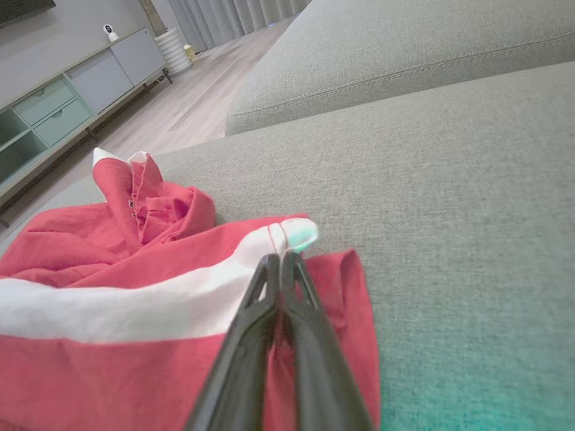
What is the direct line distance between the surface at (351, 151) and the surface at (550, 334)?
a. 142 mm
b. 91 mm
a. 142 mm
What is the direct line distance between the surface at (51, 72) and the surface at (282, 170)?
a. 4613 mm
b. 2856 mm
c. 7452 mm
b. 2856 mm
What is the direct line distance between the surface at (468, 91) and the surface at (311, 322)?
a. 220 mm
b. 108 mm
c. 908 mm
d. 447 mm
a. 220 mm
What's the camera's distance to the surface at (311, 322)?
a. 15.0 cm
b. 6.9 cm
b. 6.9 cm
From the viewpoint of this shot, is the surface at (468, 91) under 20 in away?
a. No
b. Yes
b. Yes
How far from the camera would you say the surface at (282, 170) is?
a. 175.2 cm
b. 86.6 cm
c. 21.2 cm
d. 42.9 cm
c. 21.2 cm
